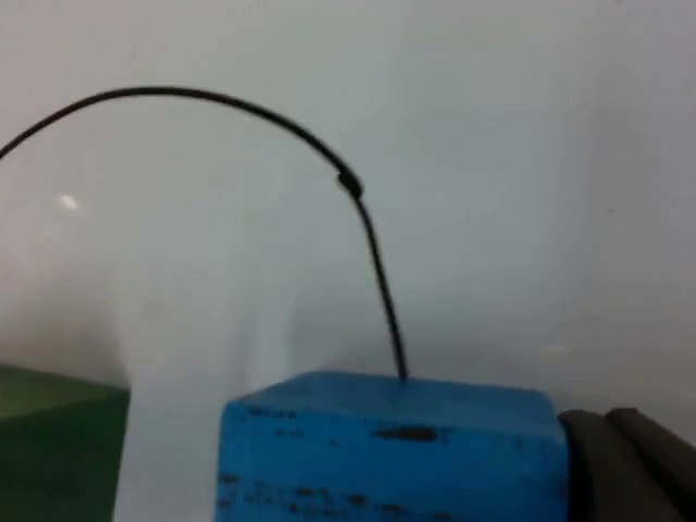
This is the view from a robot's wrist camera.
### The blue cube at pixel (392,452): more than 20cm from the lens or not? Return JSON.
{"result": false}

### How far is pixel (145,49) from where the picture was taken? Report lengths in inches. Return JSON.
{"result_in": 7.1}

